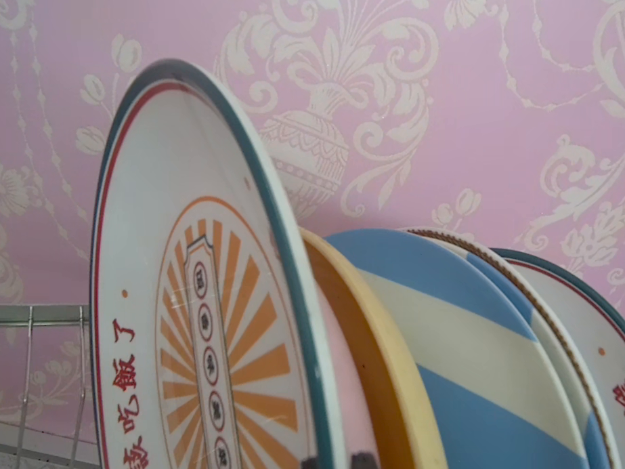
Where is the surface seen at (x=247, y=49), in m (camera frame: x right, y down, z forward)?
(-0.047, -0.128, 0.335)

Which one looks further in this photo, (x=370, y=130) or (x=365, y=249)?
(x=370, y=130)

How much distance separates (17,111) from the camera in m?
0.362

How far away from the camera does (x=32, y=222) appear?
0.411 m

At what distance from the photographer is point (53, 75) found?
0.348 meters

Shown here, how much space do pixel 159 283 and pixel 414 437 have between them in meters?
0.127

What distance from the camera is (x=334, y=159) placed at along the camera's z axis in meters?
0.377

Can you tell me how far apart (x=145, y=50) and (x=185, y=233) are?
223mm

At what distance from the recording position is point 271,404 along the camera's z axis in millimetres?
134

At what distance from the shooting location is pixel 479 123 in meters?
0.360

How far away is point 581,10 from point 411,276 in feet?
0.817

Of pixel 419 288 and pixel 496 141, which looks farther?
pixel 496 141

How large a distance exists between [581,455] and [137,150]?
0.607 ft

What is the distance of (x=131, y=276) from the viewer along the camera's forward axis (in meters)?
0.214

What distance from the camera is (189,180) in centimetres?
15.8

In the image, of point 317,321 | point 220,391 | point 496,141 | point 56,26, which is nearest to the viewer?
point 317,321

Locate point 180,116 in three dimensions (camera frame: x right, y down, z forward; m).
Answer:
(-0.042, -0.036, 0.148)

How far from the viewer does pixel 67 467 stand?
0.515 m

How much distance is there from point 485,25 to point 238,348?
292mm

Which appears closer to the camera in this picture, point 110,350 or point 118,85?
point 110,350

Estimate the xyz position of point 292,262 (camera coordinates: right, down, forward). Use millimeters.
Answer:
(-3, 5, 81)

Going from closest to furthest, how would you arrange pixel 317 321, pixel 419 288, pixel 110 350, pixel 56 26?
pixel 317 321 < pixel 419 288 < pixel 110 350 < pixel 56 26
